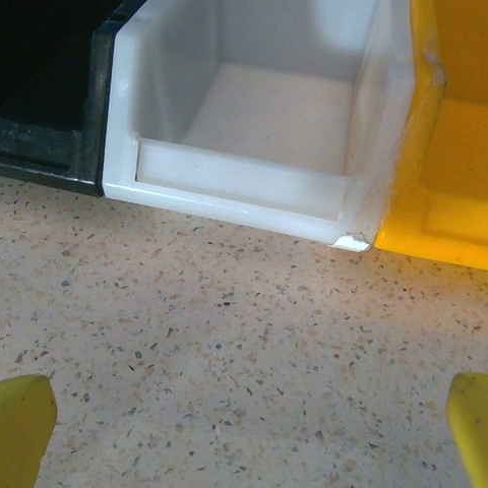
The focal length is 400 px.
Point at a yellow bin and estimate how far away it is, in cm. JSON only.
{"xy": [469, 55], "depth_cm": 26.2}
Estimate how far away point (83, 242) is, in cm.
19.6
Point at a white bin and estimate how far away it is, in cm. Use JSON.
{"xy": [258, 111], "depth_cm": 26.6}
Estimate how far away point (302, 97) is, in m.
0.278
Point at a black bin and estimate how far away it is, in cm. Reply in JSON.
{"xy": [14, 71], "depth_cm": 25.3}
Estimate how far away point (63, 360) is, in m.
0.161
